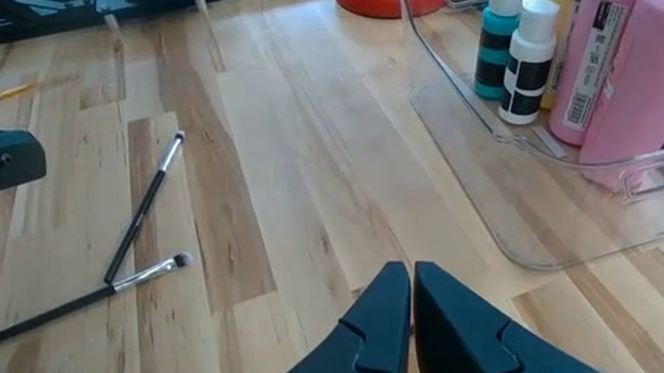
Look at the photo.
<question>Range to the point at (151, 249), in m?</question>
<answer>0.345 m.</answer>
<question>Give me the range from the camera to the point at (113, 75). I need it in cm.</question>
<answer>51.9 cm.</answer>
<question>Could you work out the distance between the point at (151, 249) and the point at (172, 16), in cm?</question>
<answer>37.2 cm.</answer>
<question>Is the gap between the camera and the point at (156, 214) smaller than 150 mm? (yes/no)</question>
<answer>No.</answer>
